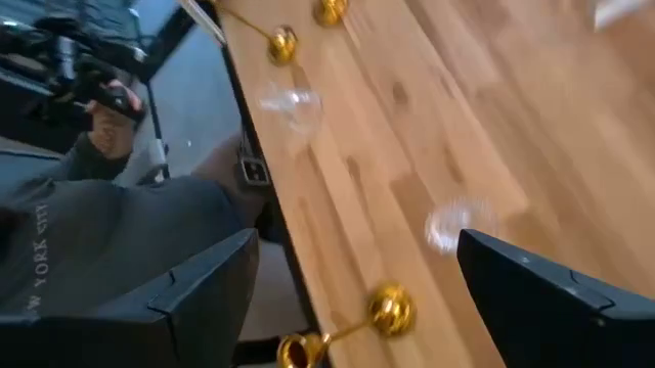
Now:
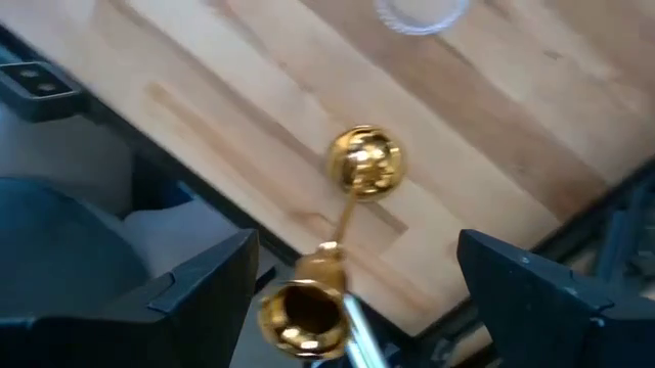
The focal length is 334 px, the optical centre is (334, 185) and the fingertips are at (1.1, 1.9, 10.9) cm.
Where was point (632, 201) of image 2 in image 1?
out of view
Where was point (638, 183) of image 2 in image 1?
out of view
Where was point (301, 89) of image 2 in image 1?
[376, 246]
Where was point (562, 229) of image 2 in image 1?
out of view
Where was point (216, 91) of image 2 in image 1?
[332, 221]
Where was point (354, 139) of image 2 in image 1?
[389, 291]
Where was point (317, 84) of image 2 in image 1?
[386, 248]
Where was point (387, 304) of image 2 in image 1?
out of view
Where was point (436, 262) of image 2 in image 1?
out of view
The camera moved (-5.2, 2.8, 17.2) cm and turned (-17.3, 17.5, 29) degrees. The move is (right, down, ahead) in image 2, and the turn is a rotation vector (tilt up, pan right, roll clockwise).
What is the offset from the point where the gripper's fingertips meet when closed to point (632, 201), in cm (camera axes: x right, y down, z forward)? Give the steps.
Same point in image 1: out of view, so can't triangulate
Estimated depth ≈ 25.0 cm
Right of the camera ≈ 22.6 cm
Down from the camera ≈ 1.2 cm
From the fingertips = (right, down, depth) - fingertips = (22.6, 1.2, 25.0) - (1.1, 1.9, 10.9) = (21.5, -0.7, 14.1) cm
Between the fingers? no
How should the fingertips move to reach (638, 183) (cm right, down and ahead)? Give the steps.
Same point in image 1: out of view, so can't triangulate
Estimated depth ≈ 25.4 cm
Right of the camera ≈ 23.4 cm
Down from the camera ≈ -0.2 cm
From the fingertips = (right, down, depth) - fingertips = (23.4, -0.2, 25.4) - (1.1, 1.9, 10.9) = (22.3, -2.1, 14.5) cm
Between the fingers? no
